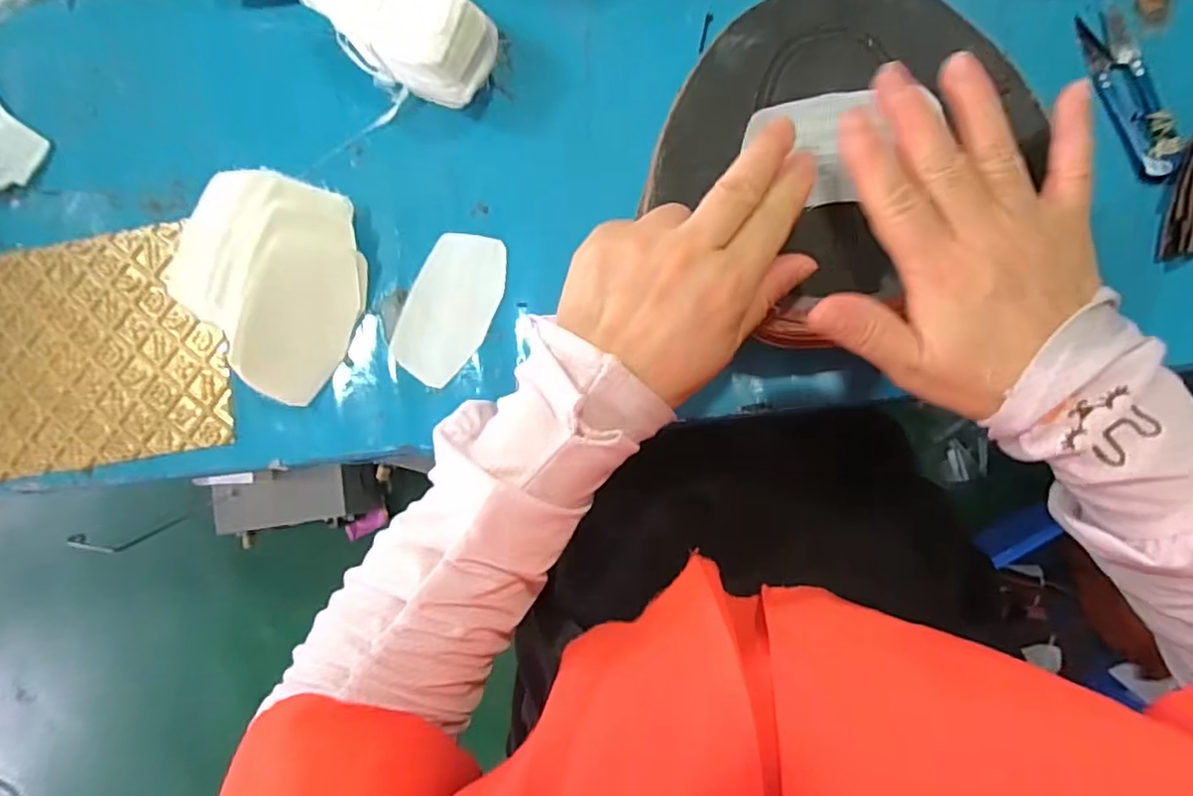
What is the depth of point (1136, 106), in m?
0.345
